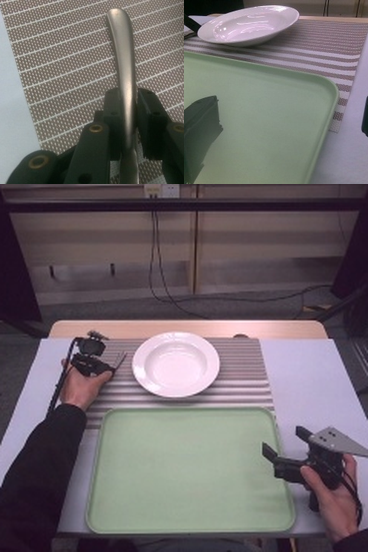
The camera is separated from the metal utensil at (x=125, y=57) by 4.4 inches.
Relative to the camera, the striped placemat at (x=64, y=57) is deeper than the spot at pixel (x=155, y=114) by 2.1 inches.
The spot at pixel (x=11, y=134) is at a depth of 4.4 inches.
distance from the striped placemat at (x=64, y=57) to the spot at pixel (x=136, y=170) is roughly 3.5 inches
